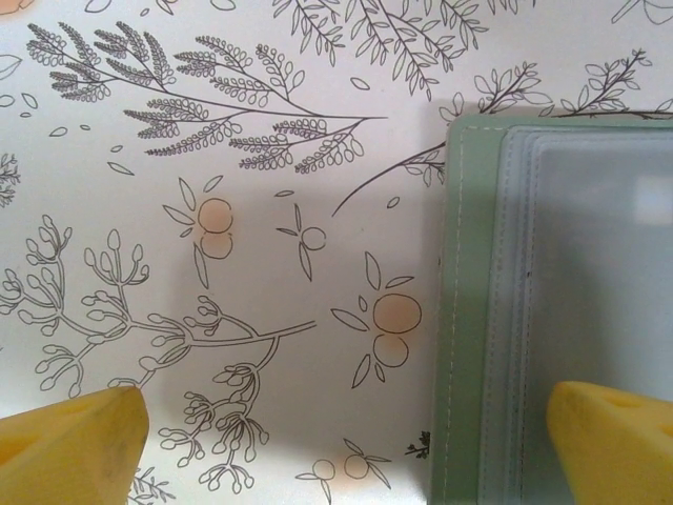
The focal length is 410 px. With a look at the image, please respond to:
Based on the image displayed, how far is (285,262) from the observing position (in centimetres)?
11.4

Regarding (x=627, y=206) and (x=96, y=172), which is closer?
(x=627, y=206)

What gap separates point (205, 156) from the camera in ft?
0.386

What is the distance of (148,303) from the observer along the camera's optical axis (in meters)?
0.120

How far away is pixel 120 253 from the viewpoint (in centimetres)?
12.1

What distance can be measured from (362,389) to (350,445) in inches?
0.62

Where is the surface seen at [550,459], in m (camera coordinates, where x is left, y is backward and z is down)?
(-0.052, -0.101, 0.051)

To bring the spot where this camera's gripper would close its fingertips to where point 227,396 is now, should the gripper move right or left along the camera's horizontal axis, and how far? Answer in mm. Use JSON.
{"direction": "left", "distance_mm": 34}

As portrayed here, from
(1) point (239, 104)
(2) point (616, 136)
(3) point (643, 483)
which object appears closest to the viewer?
(3) point (643, 483)

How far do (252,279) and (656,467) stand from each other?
9.4 centimetres

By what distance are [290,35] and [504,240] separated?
0.081m

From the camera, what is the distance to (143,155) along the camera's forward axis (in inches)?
4.74

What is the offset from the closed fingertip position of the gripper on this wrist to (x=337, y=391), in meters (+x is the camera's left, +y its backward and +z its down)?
(0.003, -0.018, 0.004)

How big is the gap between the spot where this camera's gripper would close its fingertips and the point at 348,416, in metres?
0.021

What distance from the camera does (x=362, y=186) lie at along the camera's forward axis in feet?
0.366

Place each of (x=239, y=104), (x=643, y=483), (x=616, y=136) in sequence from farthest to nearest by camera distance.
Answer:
1. (x=239, y=104)
2. (x=616, y=136)
3. (x=643, y=483)

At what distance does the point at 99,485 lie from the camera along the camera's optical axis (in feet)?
0.255

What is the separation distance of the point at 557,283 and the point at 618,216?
0.021m

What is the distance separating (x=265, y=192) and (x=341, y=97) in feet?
0.110

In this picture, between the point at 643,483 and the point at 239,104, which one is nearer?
the point at 643,483

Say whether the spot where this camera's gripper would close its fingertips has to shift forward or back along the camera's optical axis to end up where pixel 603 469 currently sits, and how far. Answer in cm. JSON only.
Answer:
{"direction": "back", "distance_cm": 1.7}

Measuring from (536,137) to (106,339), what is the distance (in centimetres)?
13.1

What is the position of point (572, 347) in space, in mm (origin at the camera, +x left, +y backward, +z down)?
(-56, -98, 23)

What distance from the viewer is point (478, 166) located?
0.101 meters

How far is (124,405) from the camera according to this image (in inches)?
3.38

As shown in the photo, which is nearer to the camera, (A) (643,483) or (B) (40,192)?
(A) (643,483)

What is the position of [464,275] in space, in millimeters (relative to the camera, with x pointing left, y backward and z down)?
(-31, -102, 5)
